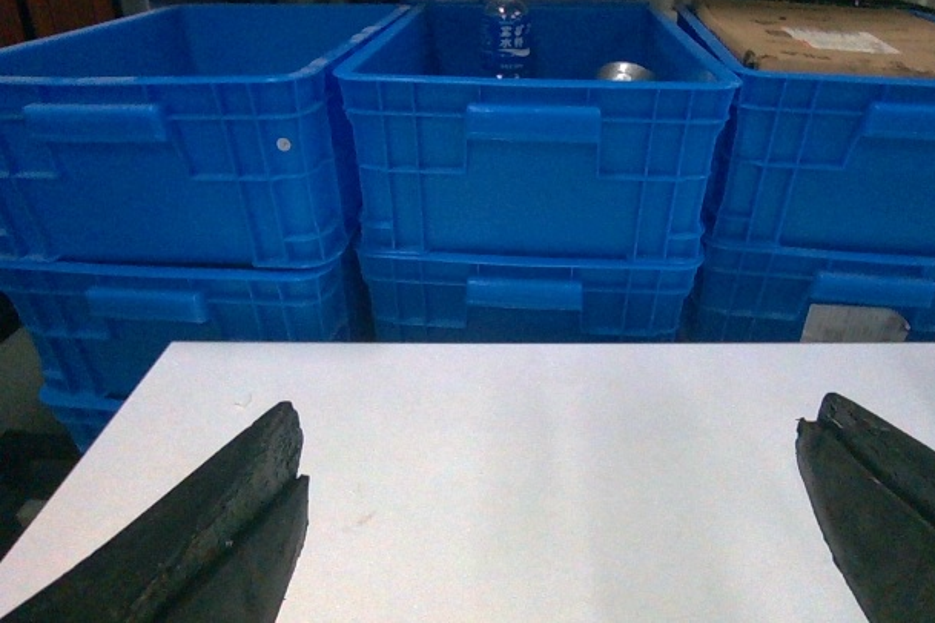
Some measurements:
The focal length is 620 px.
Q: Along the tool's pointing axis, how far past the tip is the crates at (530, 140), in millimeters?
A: 384
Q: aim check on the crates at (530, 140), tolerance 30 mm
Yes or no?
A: no
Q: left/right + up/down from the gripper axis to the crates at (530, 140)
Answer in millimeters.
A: 13 to the right and 85 down
